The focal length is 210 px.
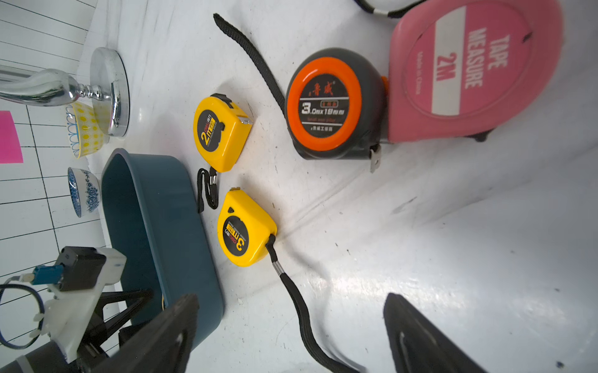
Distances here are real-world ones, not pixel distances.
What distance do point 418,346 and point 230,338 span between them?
26.3cm

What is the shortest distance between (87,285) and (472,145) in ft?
1.04

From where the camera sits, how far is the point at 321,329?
0.18 meters

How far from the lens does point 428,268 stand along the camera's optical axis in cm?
12.4

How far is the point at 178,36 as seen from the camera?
251 mm

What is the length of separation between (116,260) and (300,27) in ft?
0.86

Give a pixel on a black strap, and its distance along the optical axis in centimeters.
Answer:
(301, 316), 15.9 centimeters

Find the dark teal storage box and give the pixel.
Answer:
[167, 209]

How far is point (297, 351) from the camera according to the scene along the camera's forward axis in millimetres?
198

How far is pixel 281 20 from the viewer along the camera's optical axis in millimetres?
163

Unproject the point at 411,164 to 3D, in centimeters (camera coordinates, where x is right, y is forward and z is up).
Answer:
(7.1, 12.2, 1.2)

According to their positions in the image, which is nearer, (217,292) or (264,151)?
(264,151)

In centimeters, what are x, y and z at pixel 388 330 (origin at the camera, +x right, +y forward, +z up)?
(4.6, 9.9, -6.3)

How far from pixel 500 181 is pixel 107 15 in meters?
0.60

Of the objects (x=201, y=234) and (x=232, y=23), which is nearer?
(x=232, y=23)

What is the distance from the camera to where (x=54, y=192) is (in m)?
0.60

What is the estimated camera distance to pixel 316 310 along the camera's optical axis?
0.18 meters

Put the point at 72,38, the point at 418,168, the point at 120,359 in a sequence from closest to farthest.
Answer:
the point at 120,359 → the point at 418,168 → the point at 72,38

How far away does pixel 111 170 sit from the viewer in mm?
282
